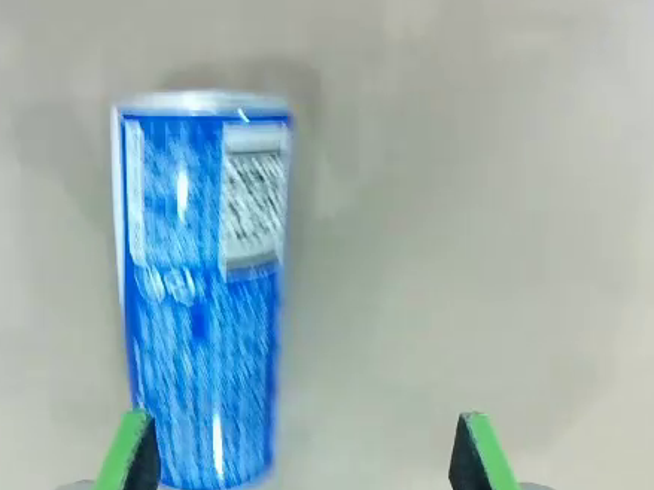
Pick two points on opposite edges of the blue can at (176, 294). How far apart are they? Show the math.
Physical size ≈ 5.3 cm
Edges: (119, 294), (283, 294)
Apparent size = 283 - 119 = 164 px
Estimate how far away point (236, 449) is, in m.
0.18
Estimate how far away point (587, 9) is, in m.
0.19
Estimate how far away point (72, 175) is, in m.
0.18
